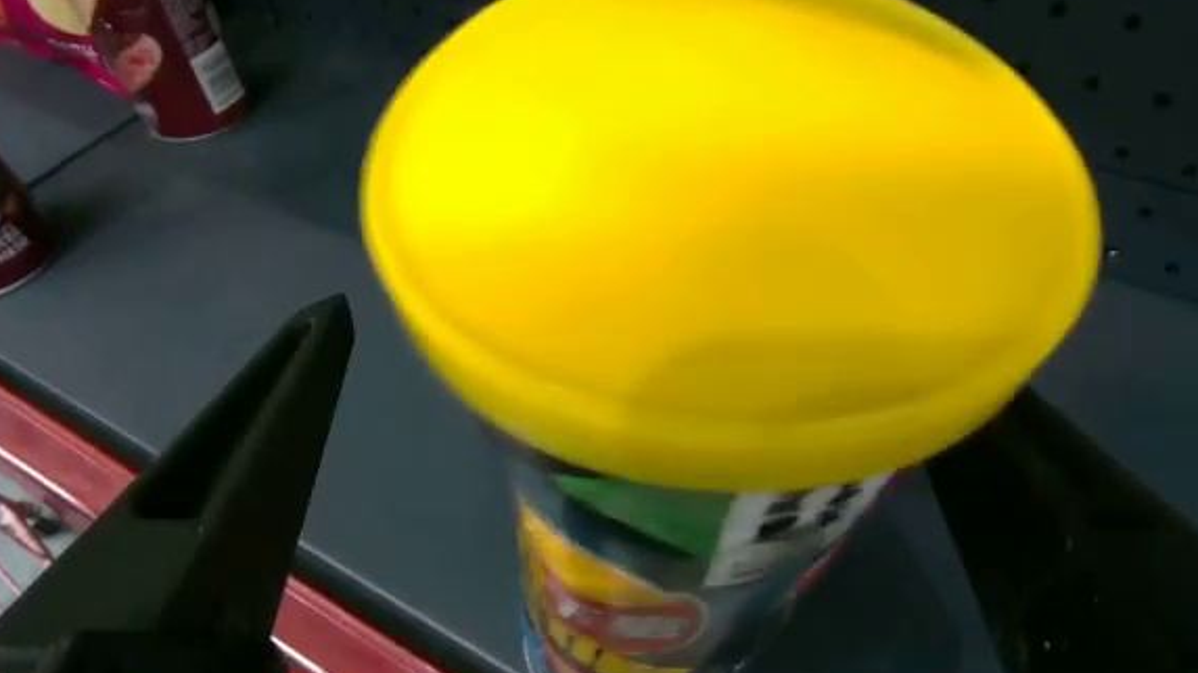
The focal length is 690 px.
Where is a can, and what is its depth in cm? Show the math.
Position in the image: (155, 17)
Opposite edges: (113, 69), (218, 17)
Size in pixels = √((218 − 113)² + (69 − 17)²) = 117 px
Real size ≈ 5.9 cm
Distance from the camera = focal length × real size ÷ size in pixels = 690 × 5.9 ÷ 117 = 34.8 cm
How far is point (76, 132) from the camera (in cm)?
39.4
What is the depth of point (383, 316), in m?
0.31
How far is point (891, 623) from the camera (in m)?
0.23
